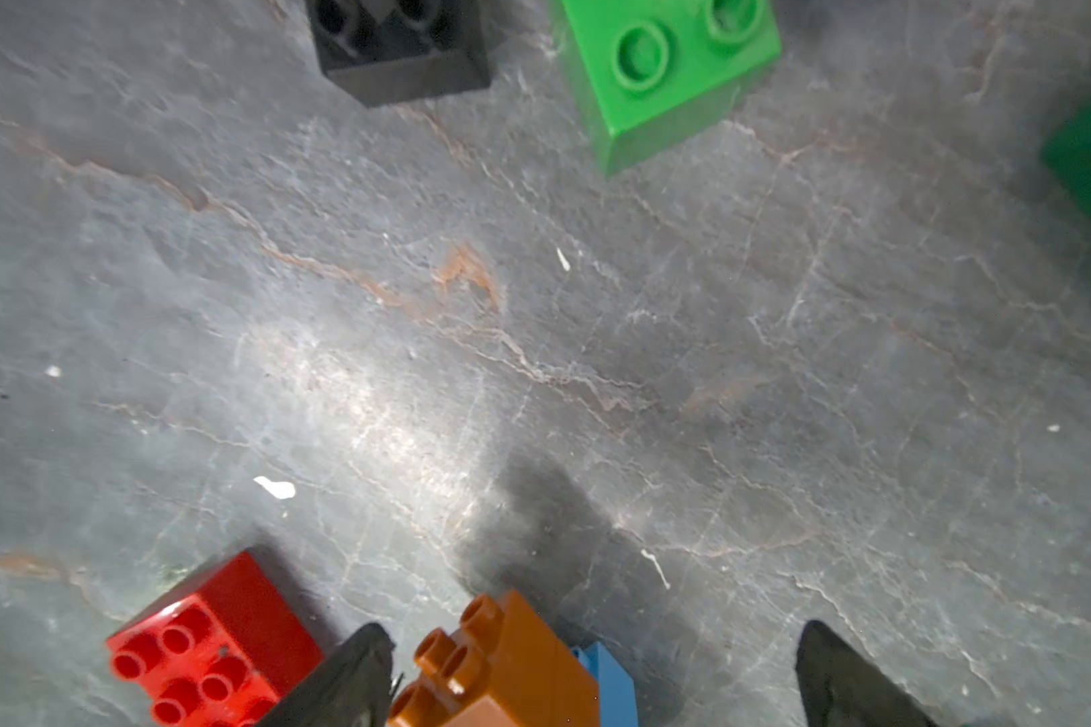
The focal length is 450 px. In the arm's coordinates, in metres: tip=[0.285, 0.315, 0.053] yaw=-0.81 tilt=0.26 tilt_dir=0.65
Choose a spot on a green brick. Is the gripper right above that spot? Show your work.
Green brick: at (668, 50)
Going straight down, the gripper lands at: (593, 532)
Error right in the image ≈ 0.011 m
Error up in the image ≈ 0.103 m
Image right, in the arm's axes = (cos(yaw), sin(yaw)) = (cos(-0.81), sin(-0.81)) = (0.689, -0.724)
Image up, in the arm's axes = (-sin(yaw), cos(yaw)) = (0.724, 0.689)
Move = error right * image right + error up * image up = 0.011 * (0.689, -0.724) + 0.103 * (0.724, 0.689) = (0.082, 0.063) m
Target = tip + move = (0.285, 0.315) + (0.082, 0.063) = (0.367, 0.378) m
Length of the move = sqrt(0.082^2 + 0.063^2) = 0.103 m
Lined up (within 0.02 m)? 0.103 >= 0.02, so no
